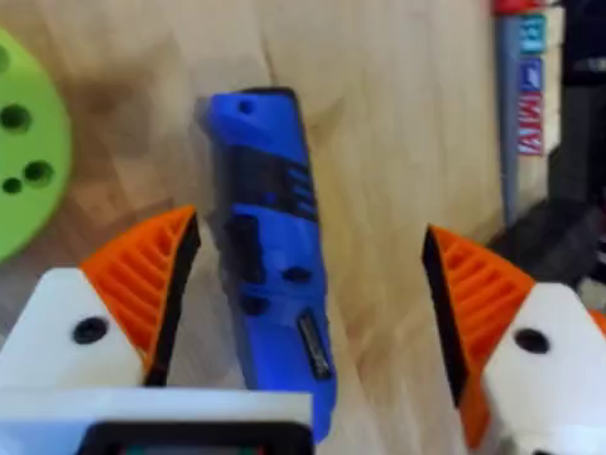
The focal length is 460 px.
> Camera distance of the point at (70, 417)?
0.098 m.
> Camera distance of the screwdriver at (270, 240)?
0.212 m.
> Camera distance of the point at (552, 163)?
2.428 m.
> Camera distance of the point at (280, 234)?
0.213 m.
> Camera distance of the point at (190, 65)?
0.205 m.
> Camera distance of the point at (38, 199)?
0.160 m.
